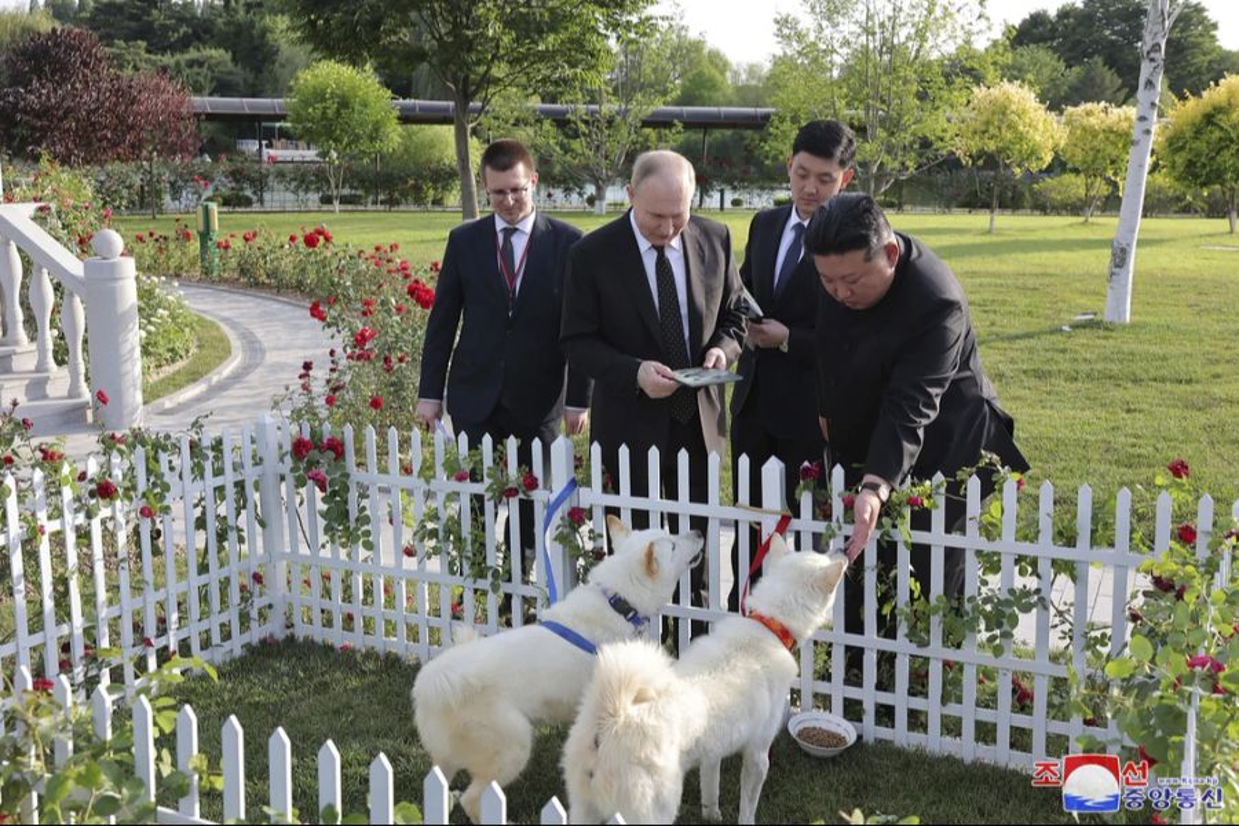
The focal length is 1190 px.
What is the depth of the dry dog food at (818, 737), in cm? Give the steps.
Opposite edges: (798, 730), (845, 745)
Real span ≈ 17.5 cm
Span in pixels = √((845 − 798)² + (745 − 730)²) = 49 px
Depth = focal length × real span / span in pixels = 1190 × 17.5 / 49 = 425.0 cm
